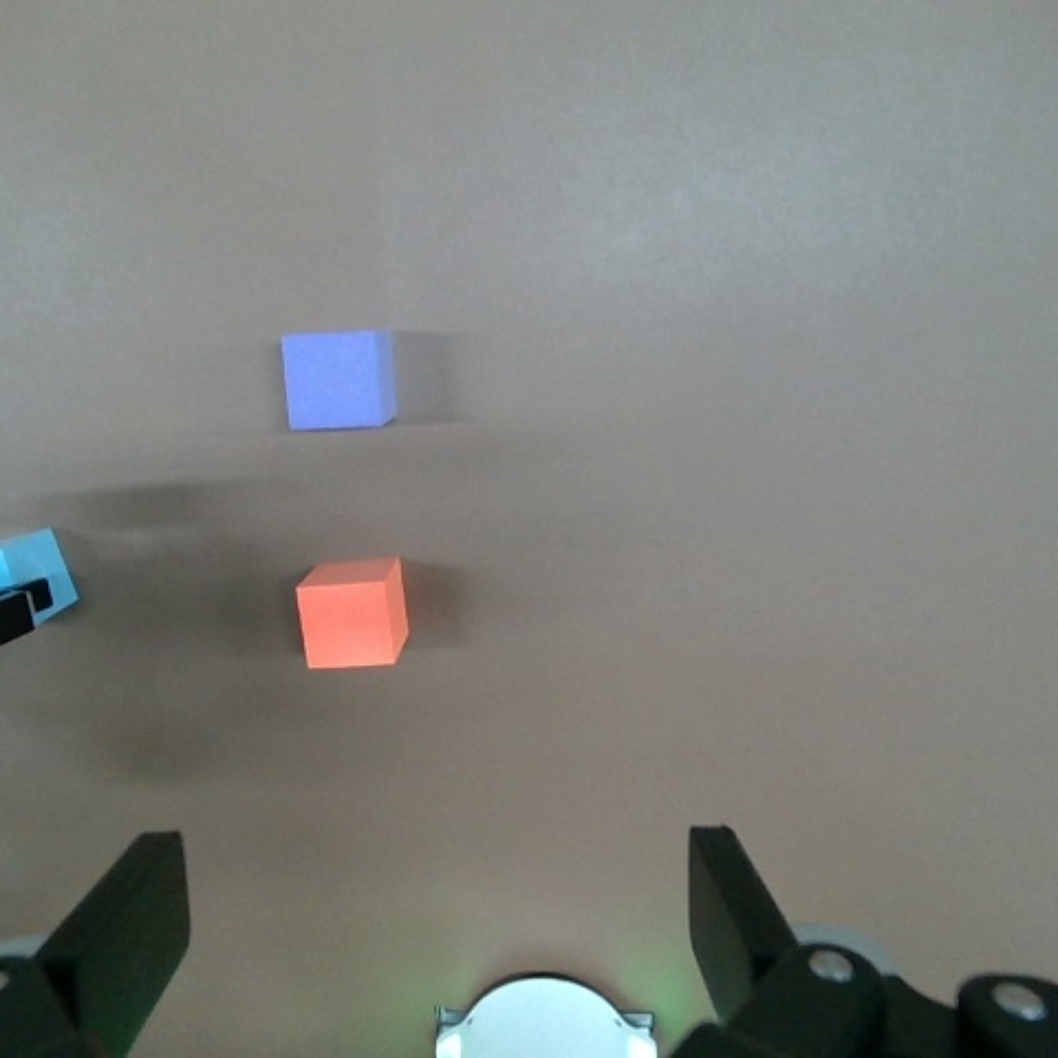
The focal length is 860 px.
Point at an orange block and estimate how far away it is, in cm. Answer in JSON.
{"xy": [349, 600], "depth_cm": 58.3}
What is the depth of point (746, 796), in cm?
66.5
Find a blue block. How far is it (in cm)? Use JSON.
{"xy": [340, 375], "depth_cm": 54.0}
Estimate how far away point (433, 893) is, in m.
0.709
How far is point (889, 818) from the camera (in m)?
0.661
